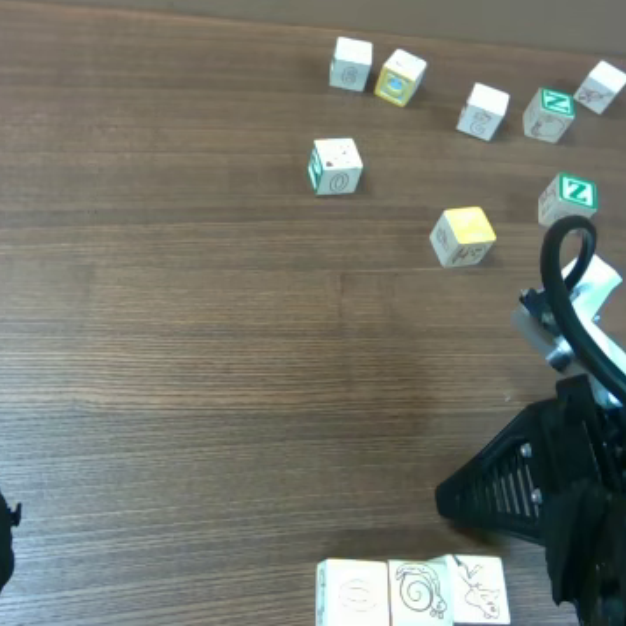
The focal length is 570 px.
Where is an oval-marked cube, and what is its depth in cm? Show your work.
Pixel: (463, 237)
Endpoints: (435, 248), (490, 224)
Span in the image = sqrt((490 - 435)^2 + (248 - 224)^2) = 60 px
Actual span ≈ 4.0 cm
Distance = focal length * actual span / span in the image = 570 * 4.0 / 60 = 38.0 cm
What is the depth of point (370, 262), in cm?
40.4
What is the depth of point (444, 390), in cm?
36.2
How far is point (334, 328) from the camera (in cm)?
37.2
